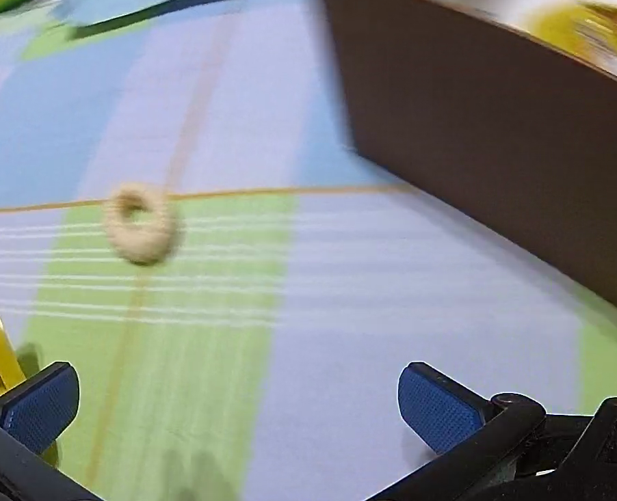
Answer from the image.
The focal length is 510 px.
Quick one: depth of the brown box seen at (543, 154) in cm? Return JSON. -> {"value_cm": 17.2}
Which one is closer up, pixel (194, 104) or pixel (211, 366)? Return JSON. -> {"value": "pixel (211, 366)"}
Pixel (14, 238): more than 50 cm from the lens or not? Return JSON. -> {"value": false}
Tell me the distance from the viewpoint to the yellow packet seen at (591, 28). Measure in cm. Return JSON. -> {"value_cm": 26.1}
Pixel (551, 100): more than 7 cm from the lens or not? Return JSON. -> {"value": true}
